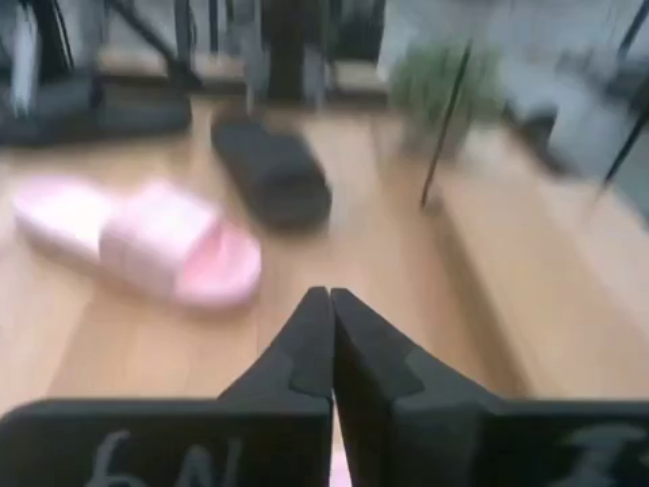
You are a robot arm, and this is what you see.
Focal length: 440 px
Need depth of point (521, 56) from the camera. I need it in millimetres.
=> Somewhere near 3919 mm.
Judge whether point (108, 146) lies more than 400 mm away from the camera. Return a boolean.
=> true
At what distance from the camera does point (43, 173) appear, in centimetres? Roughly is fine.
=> Looks like 48 cm.
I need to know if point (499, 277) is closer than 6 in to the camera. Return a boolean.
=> false
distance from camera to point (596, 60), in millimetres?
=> I'd say 3825 mm.
